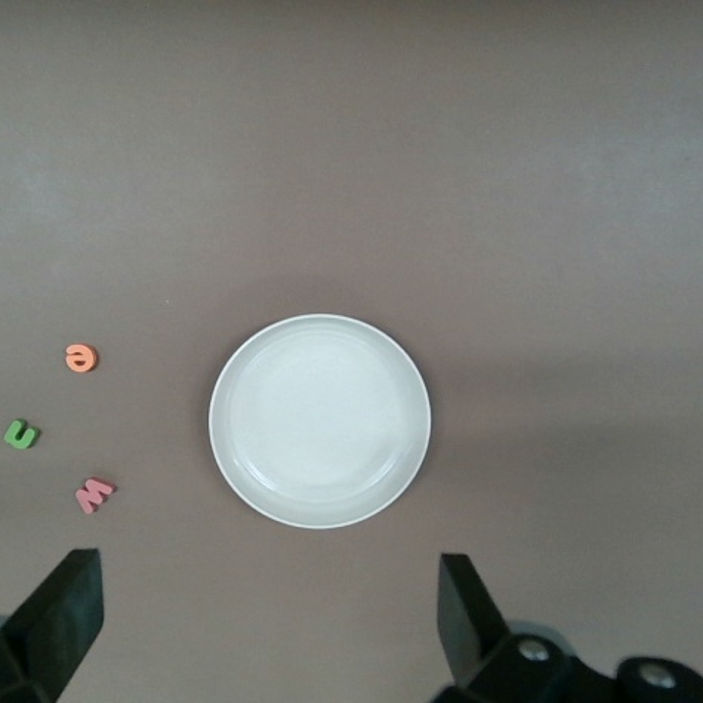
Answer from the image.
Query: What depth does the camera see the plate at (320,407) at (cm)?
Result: 52.9 centimetres
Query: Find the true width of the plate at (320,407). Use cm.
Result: 19.8 centimetres
